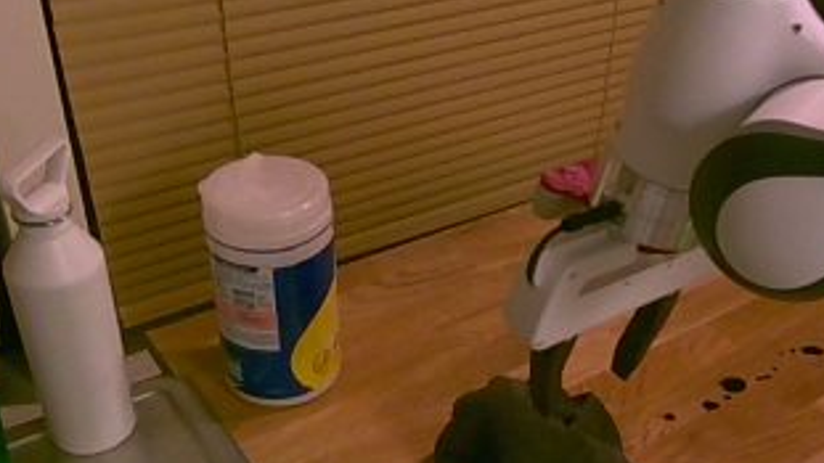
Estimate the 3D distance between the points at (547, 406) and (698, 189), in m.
0.266
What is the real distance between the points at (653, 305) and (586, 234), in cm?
14.6
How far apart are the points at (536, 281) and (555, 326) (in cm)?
3.6
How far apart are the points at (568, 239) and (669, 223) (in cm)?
6.5
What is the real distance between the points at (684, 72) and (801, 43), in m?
0.068
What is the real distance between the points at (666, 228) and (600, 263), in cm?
4.7
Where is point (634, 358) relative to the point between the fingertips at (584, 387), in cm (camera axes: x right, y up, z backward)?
4.0, 2.2, -0.9
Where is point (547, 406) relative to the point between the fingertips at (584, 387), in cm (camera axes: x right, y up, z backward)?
-2.8, -0.8, 4.1
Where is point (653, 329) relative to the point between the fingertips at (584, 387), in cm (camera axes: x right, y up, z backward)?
5.3, 4.6, 0.9
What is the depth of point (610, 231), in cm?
68.7
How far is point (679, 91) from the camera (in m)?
0.619
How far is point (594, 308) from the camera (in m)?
0.708
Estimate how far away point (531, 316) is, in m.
0.680
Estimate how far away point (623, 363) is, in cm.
83.8
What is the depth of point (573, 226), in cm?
65.4
